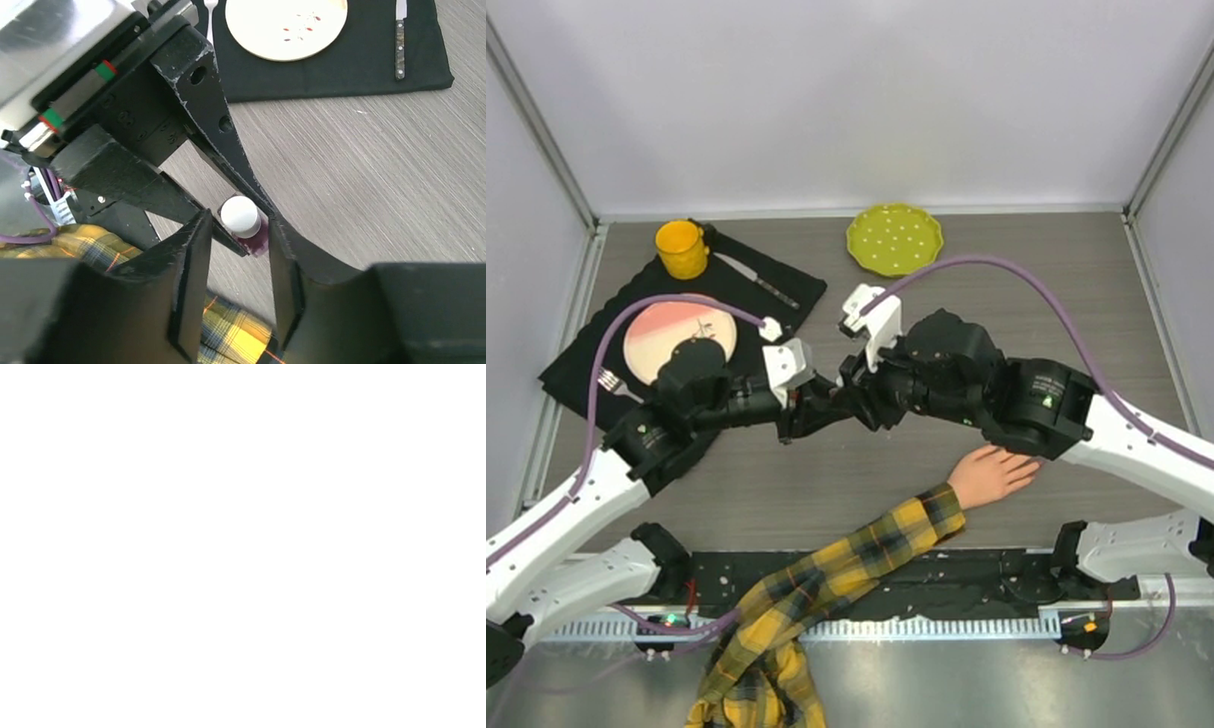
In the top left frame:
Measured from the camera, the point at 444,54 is 0.466 meters away.
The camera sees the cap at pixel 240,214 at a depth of 0.124 meters.
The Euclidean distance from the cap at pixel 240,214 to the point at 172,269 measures 0.053 meters.
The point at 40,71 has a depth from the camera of 0.089 meters.
